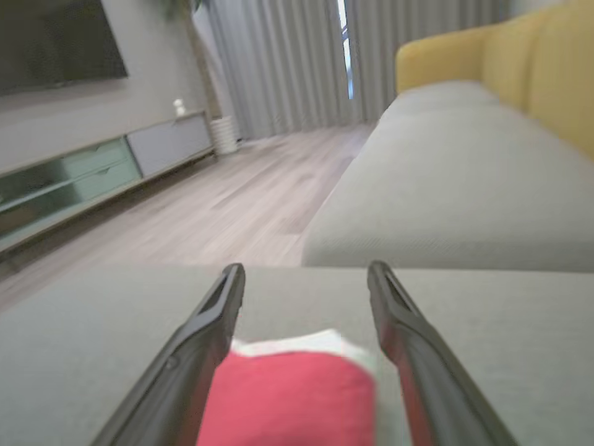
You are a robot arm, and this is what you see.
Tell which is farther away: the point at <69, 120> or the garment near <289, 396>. the point at <69, 120>
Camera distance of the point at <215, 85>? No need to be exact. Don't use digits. three hundred forty-nine centimetres
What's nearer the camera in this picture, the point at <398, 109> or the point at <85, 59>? the point at <398, 109>
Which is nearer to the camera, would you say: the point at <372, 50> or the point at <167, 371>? the point at <167, 371>
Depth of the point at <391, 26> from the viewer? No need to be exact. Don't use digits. three hundred four centimetres
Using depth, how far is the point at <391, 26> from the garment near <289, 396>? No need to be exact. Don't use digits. three hundred sixty-one centimetres
